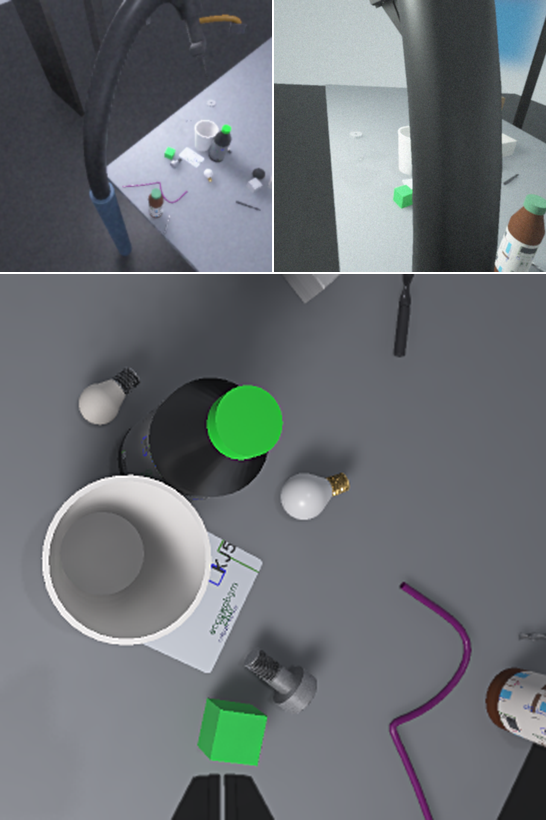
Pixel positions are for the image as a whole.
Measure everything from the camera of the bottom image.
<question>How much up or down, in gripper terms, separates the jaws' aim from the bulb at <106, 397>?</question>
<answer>Up by 0.9 cm</answer>
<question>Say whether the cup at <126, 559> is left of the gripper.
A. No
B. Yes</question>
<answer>B</answer>
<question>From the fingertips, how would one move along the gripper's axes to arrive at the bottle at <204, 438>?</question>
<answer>Left by 0.7 cm; up by 1.8 cm; forward by 19.5 cm</answer>
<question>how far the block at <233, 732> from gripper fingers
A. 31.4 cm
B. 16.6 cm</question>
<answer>A</answer>
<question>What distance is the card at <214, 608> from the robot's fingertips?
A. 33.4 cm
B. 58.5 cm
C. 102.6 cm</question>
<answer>A</answer>
